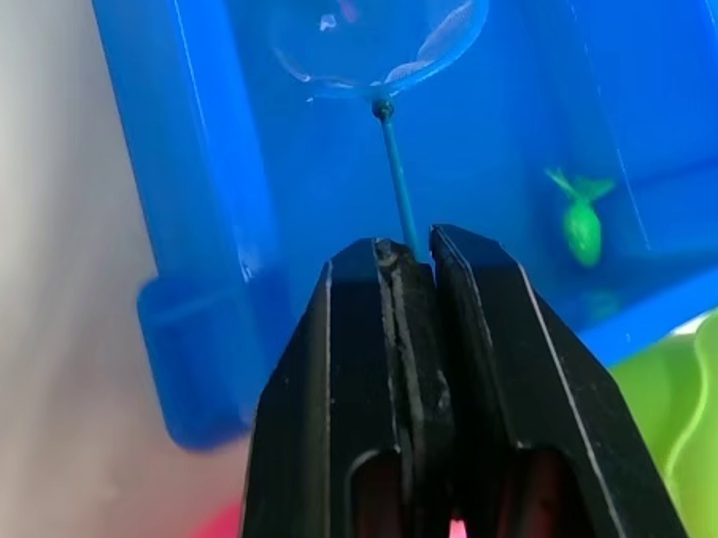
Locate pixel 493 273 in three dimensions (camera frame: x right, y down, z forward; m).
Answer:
(0.016, 0.000, 0.073)

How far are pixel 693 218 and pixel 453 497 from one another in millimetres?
186

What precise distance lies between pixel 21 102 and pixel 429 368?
0.145 m

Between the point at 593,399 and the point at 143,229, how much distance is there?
0.139m

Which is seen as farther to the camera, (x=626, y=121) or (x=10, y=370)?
(x=626, y=121)

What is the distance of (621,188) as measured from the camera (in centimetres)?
22.8

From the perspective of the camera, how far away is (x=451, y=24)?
17.2cm

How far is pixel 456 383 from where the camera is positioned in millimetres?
68

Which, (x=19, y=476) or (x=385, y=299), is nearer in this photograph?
(x=385, y=299)

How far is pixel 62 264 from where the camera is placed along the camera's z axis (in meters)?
0.160

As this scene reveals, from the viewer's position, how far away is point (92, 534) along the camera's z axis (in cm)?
15.5

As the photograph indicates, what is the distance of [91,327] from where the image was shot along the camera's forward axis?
16.0 centimetres

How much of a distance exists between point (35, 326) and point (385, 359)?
0.123 metres

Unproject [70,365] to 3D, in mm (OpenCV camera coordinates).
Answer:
(-72, 24, 157)

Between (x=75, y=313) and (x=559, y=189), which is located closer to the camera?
(x=75, y=313)

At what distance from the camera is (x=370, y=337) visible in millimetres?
66

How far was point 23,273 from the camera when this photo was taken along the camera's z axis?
0.155 metres

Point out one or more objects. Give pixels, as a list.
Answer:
- net (382, 18)
